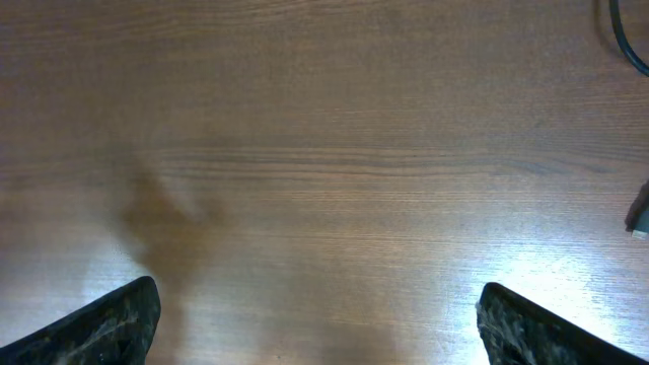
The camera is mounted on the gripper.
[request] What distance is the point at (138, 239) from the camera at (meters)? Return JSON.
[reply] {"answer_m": 0.430}
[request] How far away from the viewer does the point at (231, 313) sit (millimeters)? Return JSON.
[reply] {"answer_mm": 424}
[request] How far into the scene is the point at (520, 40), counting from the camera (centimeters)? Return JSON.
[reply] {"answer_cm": 30.8}
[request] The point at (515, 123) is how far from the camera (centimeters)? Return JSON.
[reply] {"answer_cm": 32.1}
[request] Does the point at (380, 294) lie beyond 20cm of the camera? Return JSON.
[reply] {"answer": true}
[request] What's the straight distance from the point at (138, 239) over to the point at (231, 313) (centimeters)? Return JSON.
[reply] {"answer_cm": 15.6}
